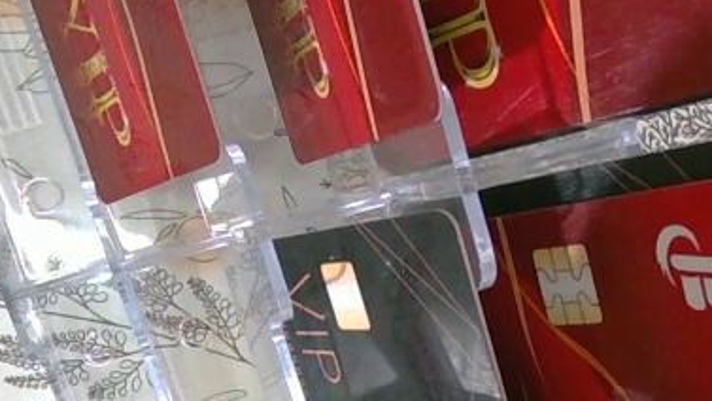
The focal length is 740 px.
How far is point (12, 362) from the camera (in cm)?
16.9
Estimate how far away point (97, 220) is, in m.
0.17
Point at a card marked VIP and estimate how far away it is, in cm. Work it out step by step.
Position in the image: (563, 265)
Edge pixels: (557, 246), (576, 323)
Apparent span = sqrt((576 - 557)^2 + (323 - 246)^2) = 79 px
Real span ≈ 1.1 cm
Depth = focal length * real span / apparent span = 740 * 1.1 / 79 = 10.3 cm
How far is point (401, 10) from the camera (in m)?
0.09
